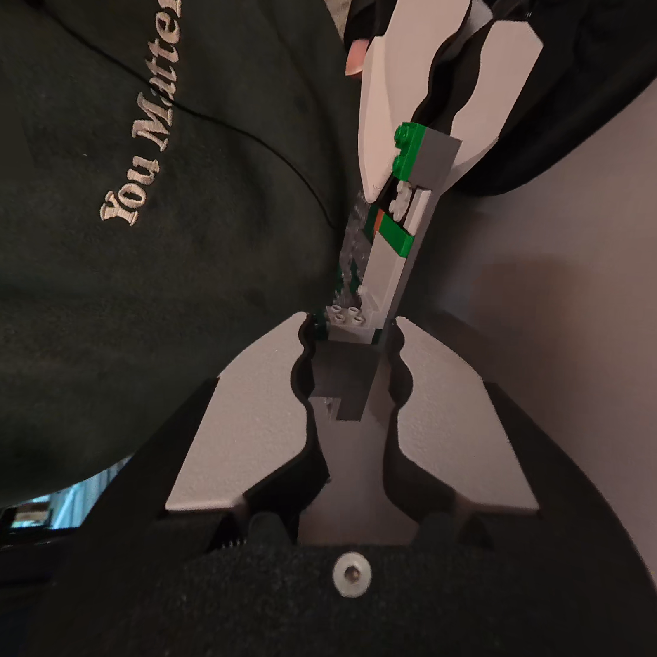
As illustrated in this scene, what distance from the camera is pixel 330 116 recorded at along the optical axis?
0.776 ft

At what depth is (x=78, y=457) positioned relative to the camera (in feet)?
0.718

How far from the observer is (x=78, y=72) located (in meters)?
0.166

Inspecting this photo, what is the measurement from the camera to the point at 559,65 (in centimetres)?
14.5

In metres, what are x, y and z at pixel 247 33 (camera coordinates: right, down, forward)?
(-0.043, -0.162, 0.196)

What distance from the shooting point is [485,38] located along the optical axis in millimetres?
135

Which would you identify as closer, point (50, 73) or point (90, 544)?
point (90, 544)

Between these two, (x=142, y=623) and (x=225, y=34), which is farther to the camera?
(x=225, y=34)

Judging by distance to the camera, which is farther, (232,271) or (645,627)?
(232,271)

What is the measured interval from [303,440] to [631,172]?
197 mm

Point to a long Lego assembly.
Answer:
(385, 271)

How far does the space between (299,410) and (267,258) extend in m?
0.168

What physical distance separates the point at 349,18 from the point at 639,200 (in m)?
0.154

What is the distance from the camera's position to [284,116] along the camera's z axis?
21.3 centimetres

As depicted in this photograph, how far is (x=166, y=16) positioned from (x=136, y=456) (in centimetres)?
21.4

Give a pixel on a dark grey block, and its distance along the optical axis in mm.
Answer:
[342,374], 149 mm

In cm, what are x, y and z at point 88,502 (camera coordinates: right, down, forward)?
(-165.3, 122.4, 239.7)

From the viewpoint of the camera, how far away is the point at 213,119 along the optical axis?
19.6 cm

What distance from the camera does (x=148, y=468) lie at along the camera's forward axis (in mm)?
71
